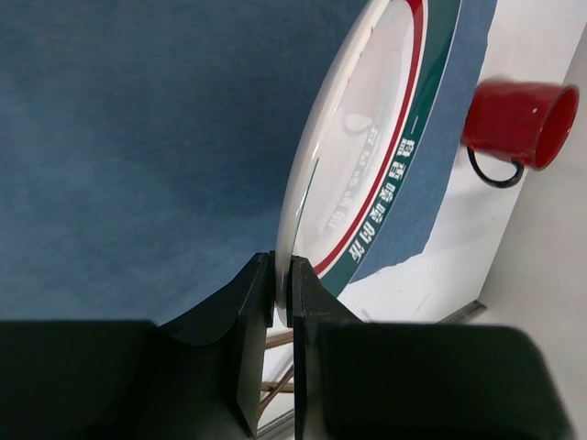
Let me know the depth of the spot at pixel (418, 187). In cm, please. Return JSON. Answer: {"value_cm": 39.6}
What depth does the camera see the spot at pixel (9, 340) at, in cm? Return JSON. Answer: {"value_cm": 3.3}
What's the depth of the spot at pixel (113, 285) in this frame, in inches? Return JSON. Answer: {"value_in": 8.6}
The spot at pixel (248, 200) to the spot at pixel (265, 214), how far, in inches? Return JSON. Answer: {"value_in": 0.8}
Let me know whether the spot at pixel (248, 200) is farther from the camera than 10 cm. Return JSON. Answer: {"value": true}
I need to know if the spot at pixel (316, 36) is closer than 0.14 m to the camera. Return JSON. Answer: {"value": false}
